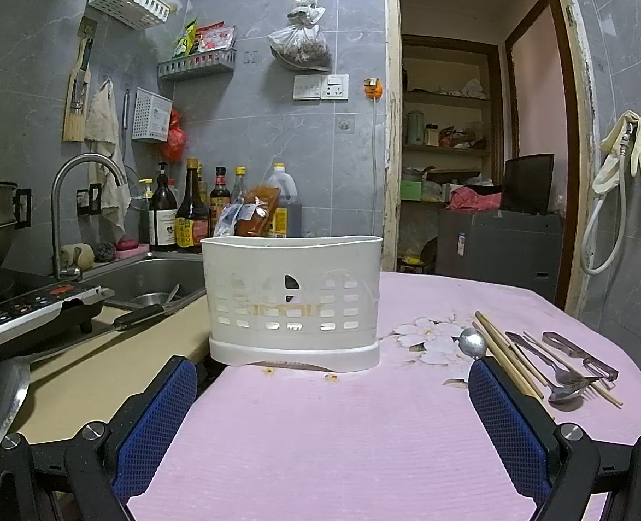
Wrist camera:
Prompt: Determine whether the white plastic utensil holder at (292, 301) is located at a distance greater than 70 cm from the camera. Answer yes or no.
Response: No

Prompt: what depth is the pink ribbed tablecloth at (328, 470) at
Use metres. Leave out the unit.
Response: 0.186

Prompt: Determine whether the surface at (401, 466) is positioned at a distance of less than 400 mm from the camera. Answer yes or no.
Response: Yes

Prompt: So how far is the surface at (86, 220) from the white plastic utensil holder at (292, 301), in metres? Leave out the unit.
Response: 0.735

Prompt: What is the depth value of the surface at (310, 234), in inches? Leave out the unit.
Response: 41.3

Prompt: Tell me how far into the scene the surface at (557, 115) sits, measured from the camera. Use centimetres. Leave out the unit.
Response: 123.2

